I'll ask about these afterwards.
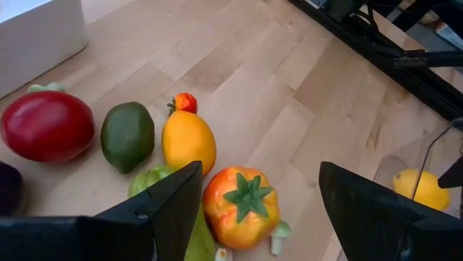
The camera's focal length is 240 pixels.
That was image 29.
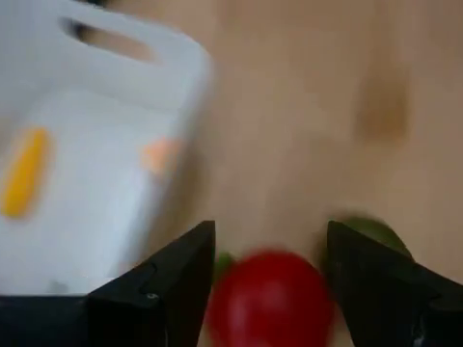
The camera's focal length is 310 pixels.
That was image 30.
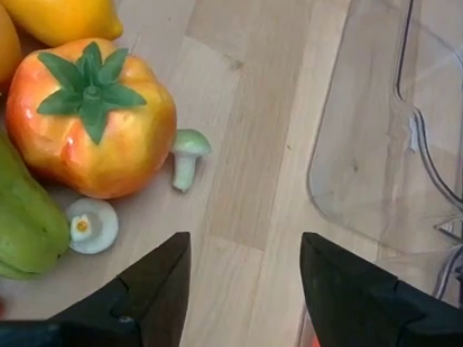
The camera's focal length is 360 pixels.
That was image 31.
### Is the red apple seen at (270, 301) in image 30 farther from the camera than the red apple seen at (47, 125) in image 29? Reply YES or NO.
NO

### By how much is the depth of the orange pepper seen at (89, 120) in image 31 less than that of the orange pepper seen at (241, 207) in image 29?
5.8 cm

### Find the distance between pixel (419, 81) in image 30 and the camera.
28.2 cm

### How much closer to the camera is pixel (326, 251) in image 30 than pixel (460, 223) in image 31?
11.6 cm

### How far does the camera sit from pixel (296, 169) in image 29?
32.2 cm

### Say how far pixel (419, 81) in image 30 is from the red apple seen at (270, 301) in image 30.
25.3 cm

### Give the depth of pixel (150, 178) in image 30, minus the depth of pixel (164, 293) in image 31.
15.5 cm

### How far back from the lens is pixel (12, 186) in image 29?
19.3 cm

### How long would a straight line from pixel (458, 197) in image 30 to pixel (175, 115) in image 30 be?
23.2 cm

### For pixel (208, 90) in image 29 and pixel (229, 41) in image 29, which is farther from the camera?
pixel (229, 41) in image 29

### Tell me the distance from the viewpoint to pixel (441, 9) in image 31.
39.9 cm

